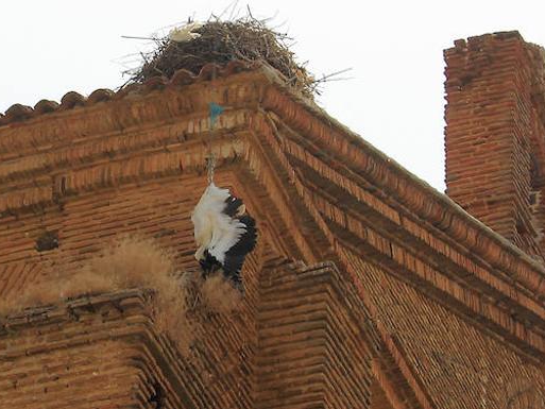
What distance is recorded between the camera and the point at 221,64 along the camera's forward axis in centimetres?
1516

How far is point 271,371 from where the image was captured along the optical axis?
13937 millimetres

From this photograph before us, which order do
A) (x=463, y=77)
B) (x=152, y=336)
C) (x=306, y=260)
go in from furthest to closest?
(x=463, y=77) > (x=306, y=260) > (x=152, y=336)

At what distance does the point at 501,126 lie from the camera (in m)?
19.3

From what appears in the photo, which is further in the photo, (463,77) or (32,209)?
(463,77)

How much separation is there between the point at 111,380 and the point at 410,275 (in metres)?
4.06

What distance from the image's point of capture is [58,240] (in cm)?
1469

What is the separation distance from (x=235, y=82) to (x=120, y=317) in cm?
253

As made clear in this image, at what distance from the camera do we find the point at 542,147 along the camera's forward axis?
66.8 ft

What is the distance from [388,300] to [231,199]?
215 centimetres

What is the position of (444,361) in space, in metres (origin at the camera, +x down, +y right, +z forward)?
(1.04, 1.14, 15.94)

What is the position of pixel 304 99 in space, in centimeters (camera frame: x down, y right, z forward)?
(-66, 20, 1513)

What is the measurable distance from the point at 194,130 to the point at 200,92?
0.75 feet

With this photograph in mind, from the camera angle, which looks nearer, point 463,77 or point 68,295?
point 68,295

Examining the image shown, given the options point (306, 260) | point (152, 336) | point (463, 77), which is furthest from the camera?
point (463, 77)

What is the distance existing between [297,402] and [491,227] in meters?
5.27

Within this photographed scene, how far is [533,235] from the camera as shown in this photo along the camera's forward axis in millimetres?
19611

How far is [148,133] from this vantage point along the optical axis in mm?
14812

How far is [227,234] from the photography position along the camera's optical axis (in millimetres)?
13617

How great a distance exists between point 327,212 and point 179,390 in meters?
2.82

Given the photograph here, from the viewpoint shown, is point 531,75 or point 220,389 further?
point 531,75

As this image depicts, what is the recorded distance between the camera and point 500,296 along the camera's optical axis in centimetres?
1669

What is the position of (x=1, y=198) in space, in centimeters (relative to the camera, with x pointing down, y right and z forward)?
(-4, -171, 1516)
